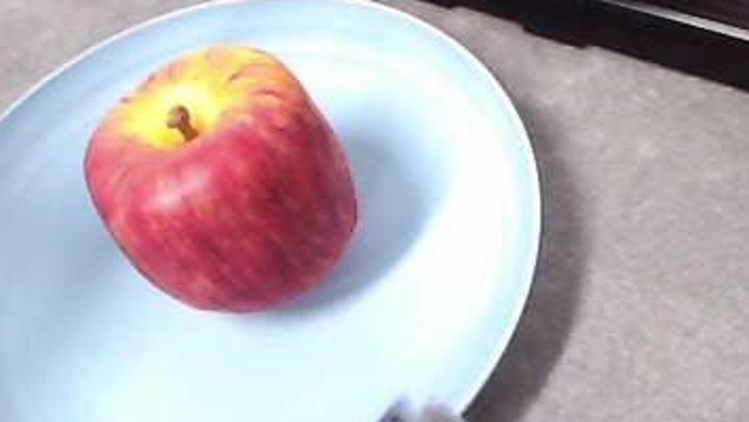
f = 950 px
Carrying the blue plate at column 43, row 378 to the red apple means a horizontal move to the right in the frame.
The answer for where the blue plate at column 43, row 378 is vertically in the image relative to the red apple is down.
